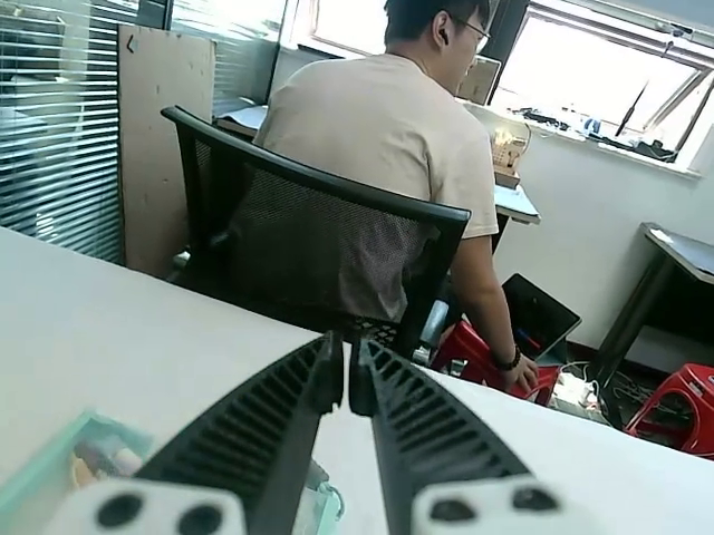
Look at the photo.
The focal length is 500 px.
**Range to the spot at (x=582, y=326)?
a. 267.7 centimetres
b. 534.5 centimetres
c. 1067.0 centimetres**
a

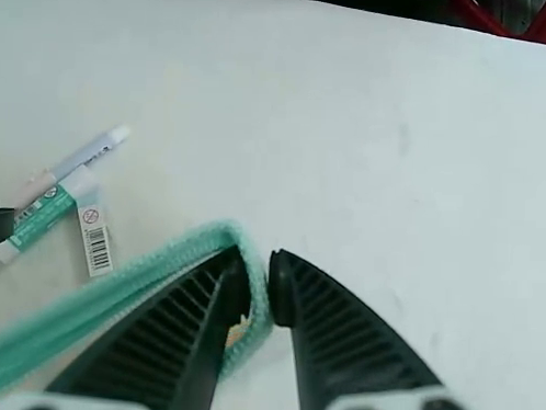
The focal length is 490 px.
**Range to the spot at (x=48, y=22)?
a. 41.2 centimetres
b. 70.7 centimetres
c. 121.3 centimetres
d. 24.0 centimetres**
a

